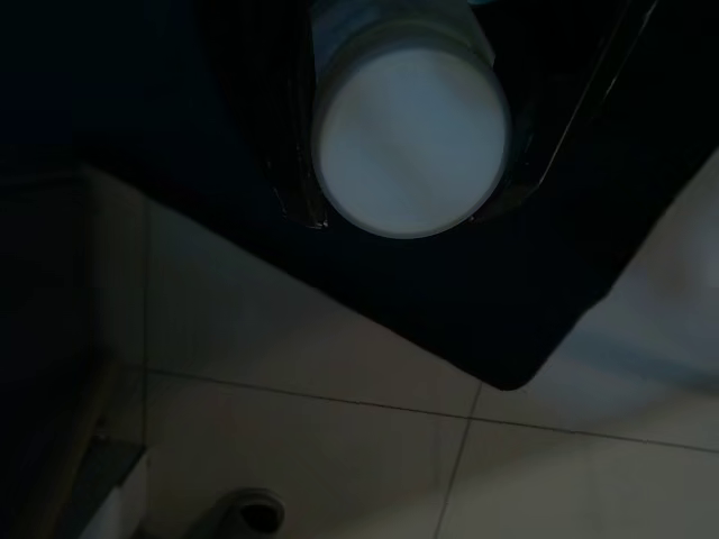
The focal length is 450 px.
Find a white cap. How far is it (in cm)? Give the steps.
Pixel: (410, 135)
Endpoints: (314, 140), (507, 140)
Size in pixels = 507 − 314 = 193 px
Real size ≈ 3.0 cm
Distance from the camera = focal length × real size / size in pixels = 450 × 3.0 / 193 = 7.0 cm
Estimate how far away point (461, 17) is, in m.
0.071
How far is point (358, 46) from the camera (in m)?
0.066
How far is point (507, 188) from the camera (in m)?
0.084
